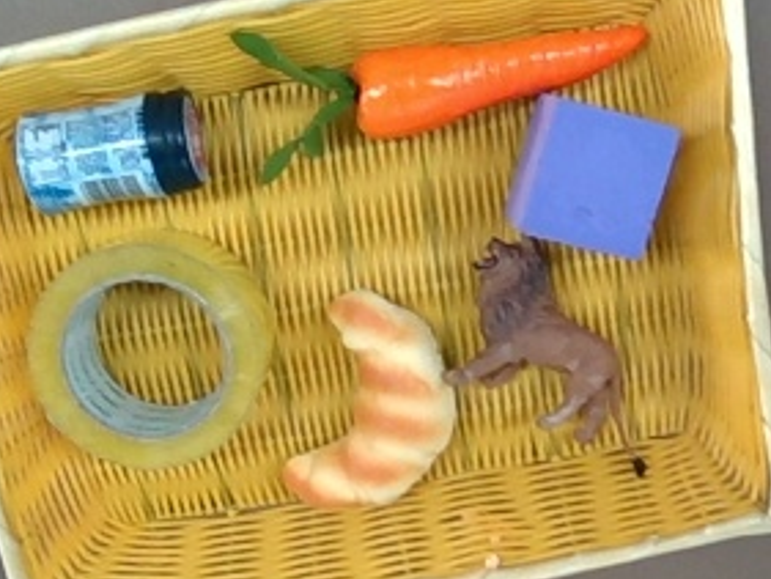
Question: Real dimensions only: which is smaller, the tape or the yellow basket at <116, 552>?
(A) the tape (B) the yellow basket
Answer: (A)

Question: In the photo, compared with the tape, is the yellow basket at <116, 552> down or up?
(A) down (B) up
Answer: (A)

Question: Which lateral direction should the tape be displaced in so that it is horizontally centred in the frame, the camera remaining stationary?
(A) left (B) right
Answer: (B)

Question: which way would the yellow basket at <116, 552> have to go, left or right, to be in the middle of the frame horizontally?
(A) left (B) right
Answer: (B)

